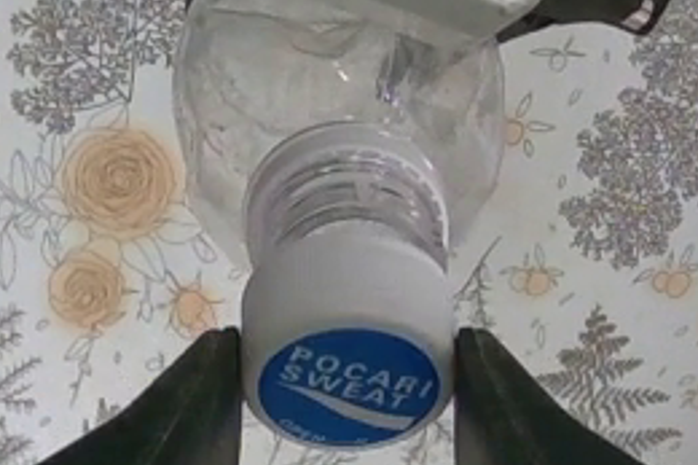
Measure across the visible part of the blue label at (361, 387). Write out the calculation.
Physical size: about 2.3 cm
Edges: (259, 387), (438, 387)
Size in the image = 438 - 259 = 179 px
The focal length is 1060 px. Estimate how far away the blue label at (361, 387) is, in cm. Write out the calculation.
Depth = focal length * physical size / size in the image = 1060 * 2.3 / 179 = 13.6 cm
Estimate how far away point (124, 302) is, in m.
0.385
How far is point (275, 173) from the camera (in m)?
0.158
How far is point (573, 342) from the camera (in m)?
0.423
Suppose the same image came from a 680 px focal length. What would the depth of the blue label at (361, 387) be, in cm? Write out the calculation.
Depth = focal length * physical size / size in the image = 680 * 2.3 / 179 = 8.7 cm
